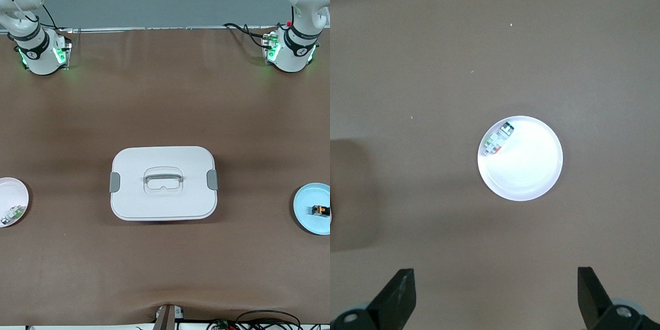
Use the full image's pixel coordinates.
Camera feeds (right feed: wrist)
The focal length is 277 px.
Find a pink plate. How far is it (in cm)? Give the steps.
Position in the image: (534, 178)
Edges: (477, 158), (563, 158)
Apparent size = 563 - 477 = 86 px
Physical size: about 18.6 cm
Distance = focal length * physical size / apparent size = 277 * 18.6 / 86 = 59.9 cm
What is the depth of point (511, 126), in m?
0.580
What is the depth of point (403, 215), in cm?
63.8
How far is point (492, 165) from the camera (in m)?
0.615
